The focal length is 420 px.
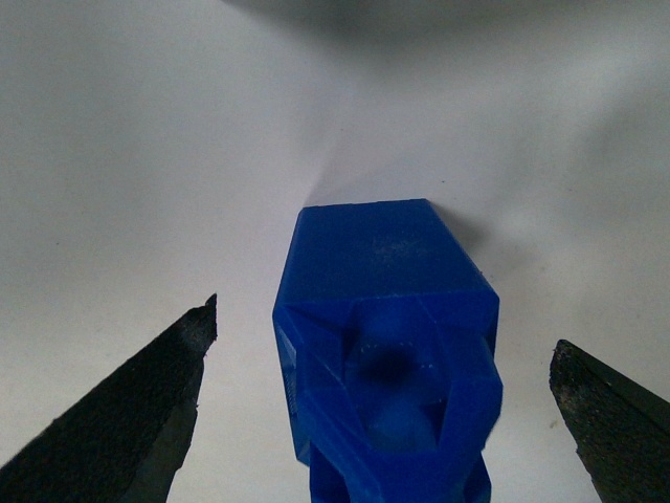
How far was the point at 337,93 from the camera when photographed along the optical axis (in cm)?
12.7

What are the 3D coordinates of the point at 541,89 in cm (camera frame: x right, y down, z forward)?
(6.4, -5.2, 12.8)

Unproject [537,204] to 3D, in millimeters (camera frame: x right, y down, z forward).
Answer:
(69, -18, 142)

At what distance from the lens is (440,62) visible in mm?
124

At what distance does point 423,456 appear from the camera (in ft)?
0.212

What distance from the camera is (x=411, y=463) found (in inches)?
2.52

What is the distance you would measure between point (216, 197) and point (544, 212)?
0.112 m

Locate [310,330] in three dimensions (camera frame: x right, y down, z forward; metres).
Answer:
(-0.005, 0.013, 0.076)

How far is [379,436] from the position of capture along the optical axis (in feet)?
0.216

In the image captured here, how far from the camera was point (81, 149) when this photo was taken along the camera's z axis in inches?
5.21

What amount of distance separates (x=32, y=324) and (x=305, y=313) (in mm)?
135

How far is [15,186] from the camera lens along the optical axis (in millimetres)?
136

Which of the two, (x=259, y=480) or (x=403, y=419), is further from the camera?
(x=259, y=480)

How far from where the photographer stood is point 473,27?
12.0cm

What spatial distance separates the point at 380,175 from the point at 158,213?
76mm

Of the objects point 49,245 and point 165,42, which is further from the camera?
point 49,245

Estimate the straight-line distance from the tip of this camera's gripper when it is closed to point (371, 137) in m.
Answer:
0.068

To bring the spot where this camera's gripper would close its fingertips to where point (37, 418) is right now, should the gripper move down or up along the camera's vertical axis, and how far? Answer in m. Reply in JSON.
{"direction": "down", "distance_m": 0.046}

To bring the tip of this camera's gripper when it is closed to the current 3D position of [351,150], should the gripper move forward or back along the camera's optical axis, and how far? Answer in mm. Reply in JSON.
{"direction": "forward", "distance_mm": 33}

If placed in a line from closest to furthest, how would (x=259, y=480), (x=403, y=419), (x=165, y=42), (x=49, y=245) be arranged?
(x=403, y=419) → (x=165, y=42) → (x=49, y=245) → (x=259, y=480)

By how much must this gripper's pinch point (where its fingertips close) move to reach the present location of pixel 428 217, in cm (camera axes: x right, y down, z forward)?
(2.0, -3.4, 2.2)

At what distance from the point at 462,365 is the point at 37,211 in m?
0.145

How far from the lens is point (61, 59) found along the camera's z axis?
0.122m

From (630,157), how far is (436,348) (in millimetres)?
111

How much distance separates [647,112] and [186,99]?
0.475 ft

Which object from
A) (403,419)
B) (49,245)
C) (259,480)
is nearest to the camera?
(403,419)
